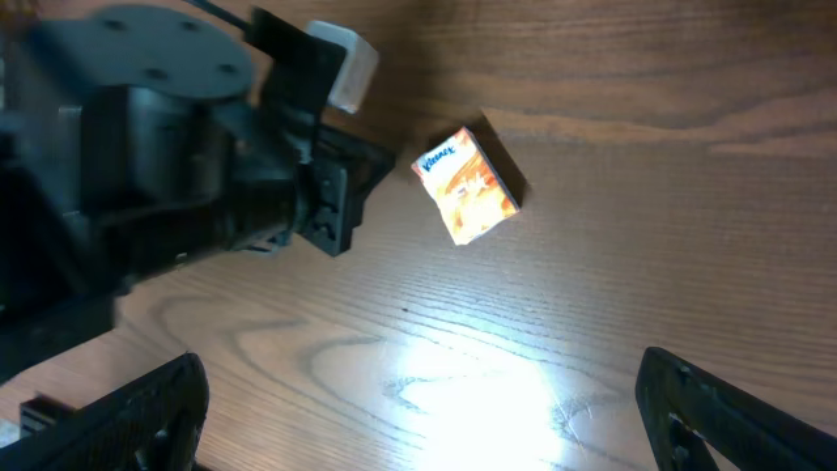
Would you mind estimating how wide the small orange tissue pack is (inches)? 1.9 inches.
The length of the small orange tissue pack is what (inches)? 2.8 inches.
